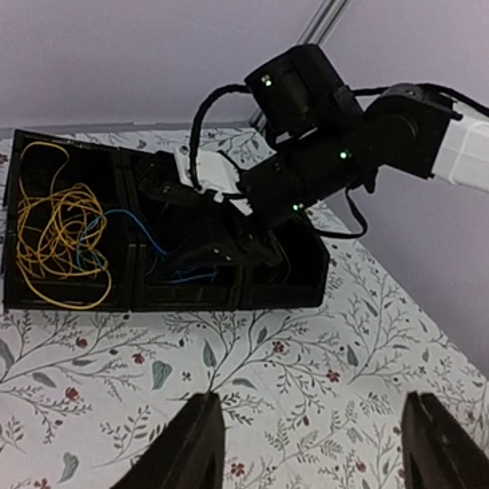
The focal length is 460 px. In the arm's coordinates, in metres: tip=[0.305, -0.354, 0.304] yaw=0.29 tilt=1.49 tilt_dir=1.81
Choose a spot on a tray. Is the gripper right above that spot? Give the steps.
Tray: pixel (222, 291)
Spot straight below the gripper: below the picture
Offset right in the picture ≈ 0.051 m
Offset up in the picture ≈ 0.279 m
Picture right, in the arm's axes = (cos(yaw), sin(yaw)) = (cos(0.29), sin(0.29)) = (0.958, 0.286)
Picture up, in the arm's axes = (-sin(yaw), cos(yaw)) = (-0.286, 0.958)
Move = offset right × picture right + offset up × picture up = 0.051 × (0.958, 0.286) + 0.279 × (-0.286, 0.958) = (-0.031, 0.282) m
Goal = tip + move = (0.305, -0.354) + (-0.031, 0.282) = (0.274, -0.072) m
Length of the move = √((-0.031)² + 0.282²) = 0.284 m
Lined up (within 0.02 m)? 0.284 ≥ 0.02, so no
